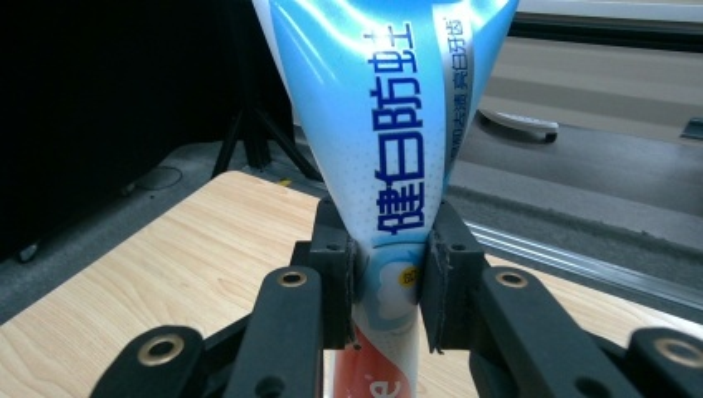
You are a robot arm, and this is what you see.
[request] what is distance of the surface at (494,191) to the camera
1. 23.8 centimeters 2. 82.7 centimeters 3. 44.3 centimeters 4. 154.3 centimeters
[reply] 4
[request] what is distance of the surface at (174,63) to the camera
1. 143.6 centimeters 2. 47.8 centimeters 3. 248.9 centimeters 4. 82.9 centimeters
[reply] 1
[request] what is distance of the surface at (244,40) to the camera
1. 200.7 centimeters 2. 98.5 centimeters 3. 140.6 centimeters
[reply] 3
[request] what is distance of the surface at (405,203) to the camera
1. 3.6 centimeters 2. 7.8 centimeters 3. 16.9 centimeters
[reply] 2
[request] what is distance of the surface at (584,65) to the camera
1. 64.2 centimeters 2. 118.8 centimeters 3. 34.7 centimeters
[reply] 2
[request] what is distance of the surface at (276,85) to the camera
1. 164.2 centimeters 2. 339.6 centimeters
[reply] 1
